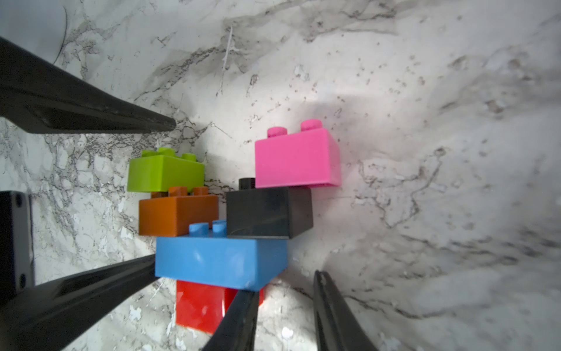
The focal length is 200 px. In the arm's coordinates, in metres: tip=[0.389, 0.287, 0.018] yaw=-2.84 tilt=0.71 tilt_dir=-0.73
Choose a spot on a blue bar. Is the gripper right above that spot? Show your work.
Blue bar: at (218, 261)
Where the gripper would land: (291, 278)
Error right in the image ≈ -0.020 m
Error up in the image ≈ 0.014 m
Image right, in the arm's axes = (cos(yaw), sin(yaw)) = (cos(-2.84), sin(-2.84)) = (-0.955, -0.297)
Image up, in the arm's axes = (-sin(yaw), cos(yaw)) = (0.297, -0.955)
Move = error right * image right + error up * image up = -0.020 * (-0.955, -0.297) + 0.014 * (0.297, -0.955) = (0.023, -0.007) m
Goal = tip + move = (0.389, 0.287) + (0.023, -0.007) = (0.412, 0.280) m
Distance to move = sqrt(0.023^2 + (-0.007)^2) = 0.024 m
Lined up (within 0.02 m)? 0.024 >= 0.02, so no
